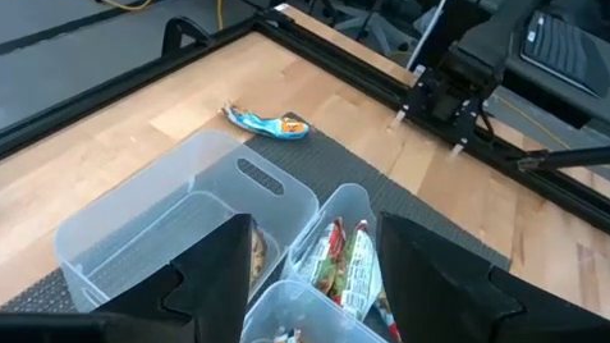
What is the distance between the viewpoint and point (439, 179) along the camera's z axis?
2.090 feet

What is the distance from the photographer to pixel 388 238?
9.7cm

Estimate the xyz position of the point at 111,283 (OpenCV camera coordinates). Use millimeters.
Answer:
(-168, 97, 348)

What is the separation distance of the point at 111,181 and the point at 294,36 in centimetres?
47.5

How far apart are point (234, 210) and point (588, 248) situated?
53.2cm

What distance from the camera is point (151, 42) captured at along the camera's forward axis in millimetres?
2056

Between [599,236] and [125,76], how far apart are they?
0.74 m

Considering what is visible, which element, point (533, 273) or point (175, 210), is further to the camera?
point (533, 273)

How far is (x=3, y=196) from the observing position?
36.7 cm

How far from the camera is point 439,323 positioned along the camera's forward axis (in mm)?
76

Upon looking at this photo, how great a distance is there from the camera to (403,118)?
72.4 cm

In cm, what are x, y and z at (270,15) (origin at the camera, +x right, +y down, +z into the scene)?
(-6.8, -30.3, 79.4)

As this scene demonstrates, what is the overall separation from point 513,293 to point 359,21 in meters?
3.07

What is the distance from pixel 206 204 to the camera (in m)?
0.45

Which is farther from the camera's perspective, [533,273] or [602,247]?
[602,247]

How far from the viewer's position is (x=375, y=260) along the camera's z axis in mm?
440

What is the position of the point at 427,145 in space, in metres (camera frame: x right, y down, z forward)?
(0.198, -0.043, 0.693)

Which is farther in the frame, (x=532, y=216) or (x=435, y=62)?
(x=435, y=62)

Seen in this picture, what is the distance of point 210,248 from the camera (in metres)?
0.08

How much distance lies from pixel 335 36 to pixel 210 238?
81.1cm

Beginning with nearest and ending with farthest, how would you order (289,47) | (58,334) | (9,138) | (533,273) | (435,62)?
1. (58,334)
2. (9,138)
3. (533,273)
4. (289,47)
5. (435,62)

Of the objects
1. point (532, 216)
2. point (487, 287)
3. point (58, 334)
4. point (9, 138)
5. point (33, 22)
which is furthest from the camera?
point (33, 22)

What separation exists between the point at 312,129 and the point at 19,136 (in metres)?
0.37
